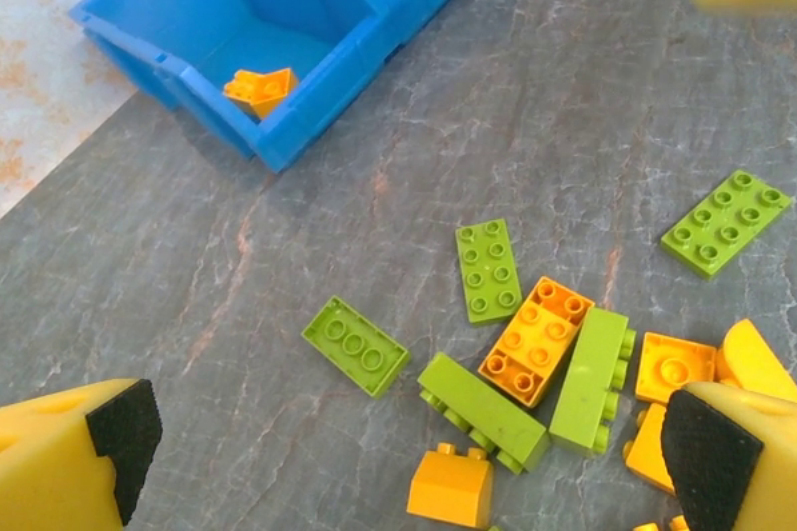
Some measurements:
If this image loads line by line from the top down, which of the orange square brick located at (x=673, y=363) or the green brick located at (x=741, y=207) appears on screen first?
The green brick

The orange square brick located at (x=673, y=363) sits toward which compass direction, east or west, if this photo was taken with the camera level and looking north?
East

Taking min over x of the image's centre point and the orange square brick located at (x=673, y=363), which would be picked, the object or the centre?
The centre

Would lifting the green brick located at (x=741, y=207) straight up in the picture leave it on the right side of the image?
Yes

